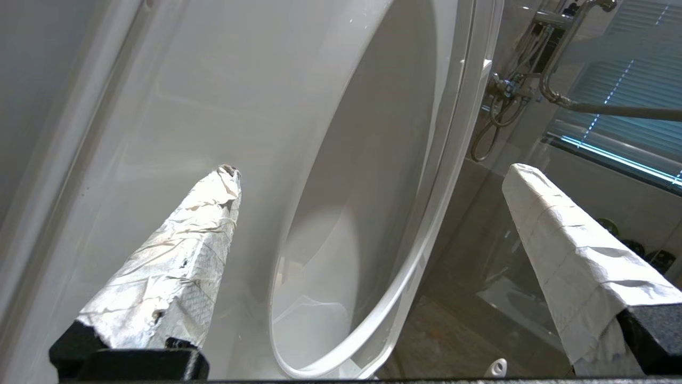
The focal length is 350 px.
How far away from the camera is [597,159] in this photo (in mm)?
1360

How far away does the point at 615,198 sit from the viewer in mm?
1324

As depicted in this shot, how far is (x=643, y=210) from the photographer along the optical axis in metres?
1.27

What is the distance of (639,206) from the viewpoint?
1282 mm

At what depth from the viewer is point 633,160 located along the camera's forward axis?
130.5cm

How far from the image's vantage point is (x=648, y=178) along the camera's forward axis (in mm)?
1276

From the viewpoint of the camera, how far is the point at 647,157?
128.6 cm

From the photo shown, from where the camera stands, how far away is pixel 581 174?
1.37 metres

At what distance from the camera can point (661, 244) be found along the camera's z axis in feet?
4.06
